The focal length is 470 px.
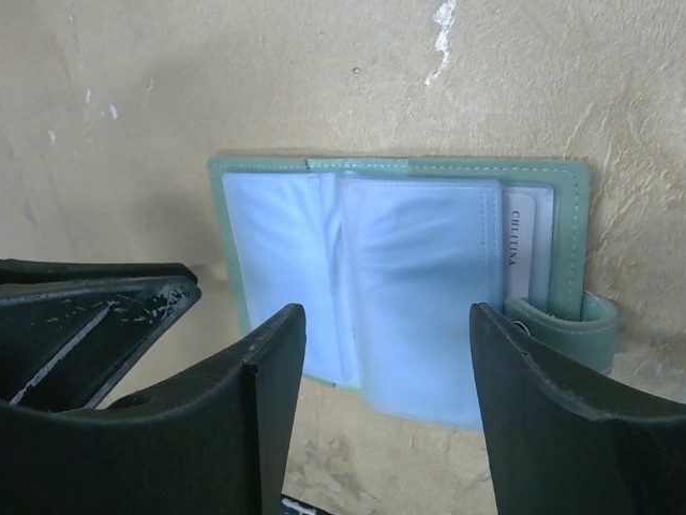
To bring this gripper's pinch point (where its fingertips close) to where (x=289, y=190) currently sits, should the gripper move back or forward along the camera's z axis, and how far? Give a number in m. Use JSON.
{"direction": "forward", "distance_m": 0.036}

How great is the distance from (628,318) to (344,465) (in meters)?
0.164

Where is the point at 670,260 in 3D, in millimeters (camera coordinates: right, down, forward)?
(93, 1, 123)

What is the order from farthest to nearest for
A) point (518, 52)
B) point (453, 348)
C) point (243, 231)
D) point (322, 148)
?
point (243, 231)
point (322, 148)
point (453, 348)
point (518, 52)

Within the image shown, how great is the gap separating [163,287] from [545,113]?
168 millimetres

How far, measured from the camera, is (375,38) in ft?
0.508

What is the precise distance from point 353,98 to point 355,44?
1.7 centimetres

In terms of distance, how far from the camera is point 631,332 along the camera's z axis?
0.135m

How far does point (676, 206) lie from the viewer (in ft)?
0.386

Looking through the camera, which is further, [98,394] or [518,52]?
[98,394]

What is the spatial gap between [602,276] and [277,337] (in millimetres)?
99

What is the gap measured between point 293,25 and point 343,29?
0.022 meters

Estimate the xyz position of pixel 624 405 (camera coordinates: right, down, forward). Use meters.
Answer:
(0.042, 0.022, 0.065)

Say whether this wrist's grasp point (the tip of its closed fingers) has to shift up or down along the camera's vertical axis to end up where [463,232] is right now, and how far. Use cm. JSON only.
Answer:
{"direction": "up", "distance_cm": 2.6}

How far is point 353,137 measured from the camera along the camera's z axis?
172 mm

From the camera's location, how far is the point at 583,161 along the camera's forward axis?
0.128 m

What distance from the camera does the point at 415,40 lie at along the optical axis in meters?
0.147

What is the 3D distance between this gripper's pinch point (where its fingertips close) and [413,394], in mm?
47

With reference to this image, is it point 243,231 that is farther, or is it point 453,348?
point 243,231

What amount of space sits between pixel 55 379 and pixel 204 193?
0.100 m

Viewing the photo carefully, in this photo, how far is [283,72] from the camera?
0.182m

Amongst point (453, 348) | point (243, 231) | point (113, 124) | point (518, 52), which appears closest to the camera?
point (518, 52)

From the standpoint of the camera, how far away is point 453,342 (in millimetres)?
162

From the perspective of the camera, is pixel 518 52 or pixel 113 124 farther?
pixel 113 124

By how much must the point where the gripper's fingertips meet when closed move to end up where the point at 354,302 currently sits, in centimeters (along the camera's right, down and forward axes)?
(-0.9, 0.0, 3.4)

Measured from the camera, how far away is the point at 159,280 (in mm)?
210

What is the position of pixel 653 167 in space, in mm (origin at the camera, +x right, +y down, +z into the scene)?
(85, -25, 119)
